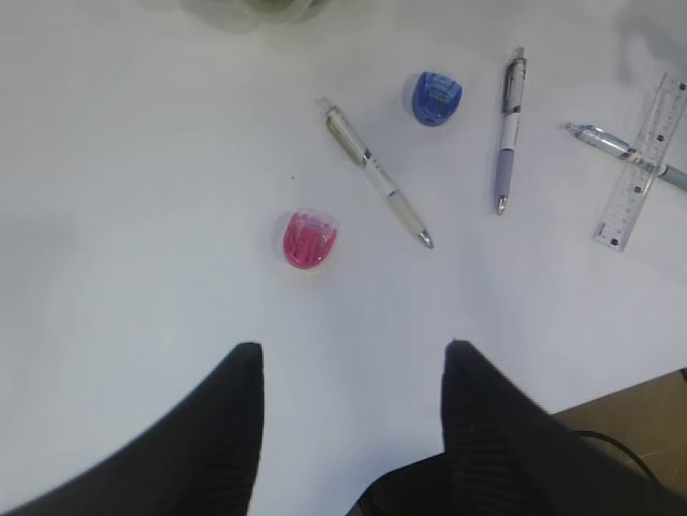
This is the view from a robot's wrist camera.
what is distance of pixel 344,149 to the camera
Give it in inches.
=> roughly 16.9 in
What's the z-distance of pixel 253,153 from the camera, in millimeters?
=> roughly 418 mm
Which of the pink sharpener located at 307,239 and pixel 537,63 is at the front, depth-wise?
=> the pink sharpener located at 307,239
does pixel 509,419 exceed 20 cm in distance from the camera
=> no
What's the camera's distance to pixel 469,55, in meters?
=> roughly 0.459 m
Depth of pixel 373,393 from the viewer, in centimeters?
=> roughly 40.6 cm
